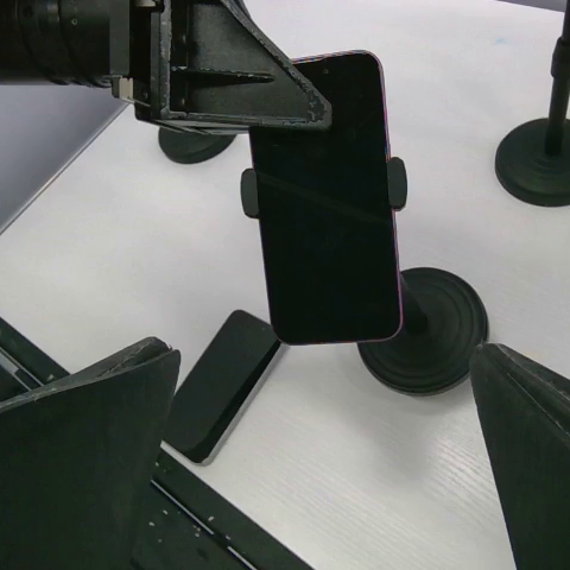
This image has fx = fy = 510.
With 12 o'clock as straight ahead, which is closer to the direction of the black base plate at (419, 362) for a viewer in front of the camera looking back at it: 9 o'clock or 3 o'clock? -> 9 o'clock
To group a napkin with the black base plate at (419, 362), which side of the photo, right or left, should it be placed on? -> right
